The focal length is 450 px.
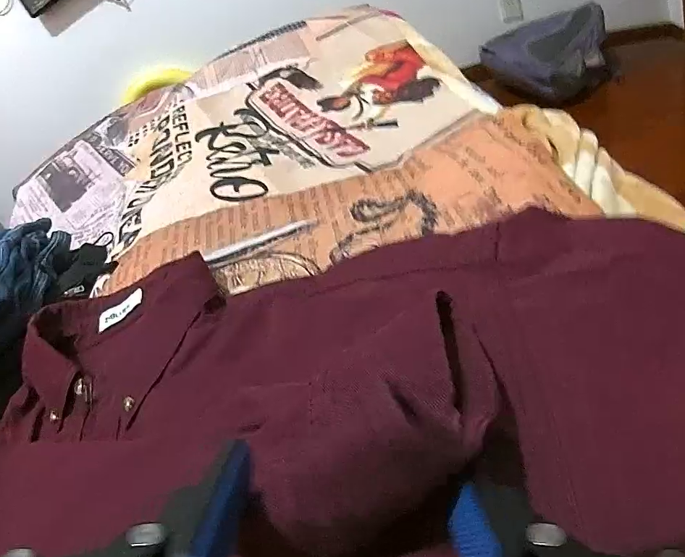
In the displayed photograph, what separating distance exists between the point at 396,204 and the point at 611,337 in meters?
0.216

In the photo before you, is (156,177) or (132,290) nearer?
(132,290)

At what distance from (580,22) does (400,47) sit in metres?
0.957

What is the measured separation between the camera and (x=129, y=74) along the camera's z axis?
123.5 cm

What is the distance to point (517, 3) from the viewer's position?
4.260 ft

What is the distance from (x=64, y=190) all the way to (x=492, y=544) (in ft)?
2.461

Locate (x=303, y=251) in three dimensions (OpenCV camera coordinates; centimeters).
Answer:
(-3.0, -2.1, 34.6)

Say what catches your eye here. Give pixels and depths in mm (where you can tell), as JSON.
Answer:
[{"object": "white label", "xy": [118, 310], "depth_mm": 343}, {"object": "grey bag", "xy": [550, 47], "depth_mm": 1128}, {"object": "bed", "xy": [411, 171]}, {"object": "maroon shirt", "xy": [607, 367], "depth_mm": 144}]

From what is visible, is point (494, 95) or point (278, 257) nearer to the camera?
point (278, 257)

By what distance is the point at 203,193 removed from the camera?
16.65 inches

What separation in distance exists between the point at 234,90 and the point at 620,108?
116.7cm

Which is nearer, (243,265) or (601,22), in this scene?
(243,265)

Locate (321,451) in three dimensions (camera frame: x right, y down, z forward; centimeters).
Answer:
(-0.6, 4.7, 11.5)

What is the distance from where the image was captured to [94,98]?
49.14 inches

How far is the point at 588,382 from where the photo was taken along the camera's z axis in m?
0.142

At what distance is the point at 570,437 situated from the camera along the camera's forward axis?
0.129 metres

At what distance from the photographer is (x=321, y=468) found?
0.113m

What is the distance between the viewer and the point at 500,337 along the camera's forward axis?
169 millimetres
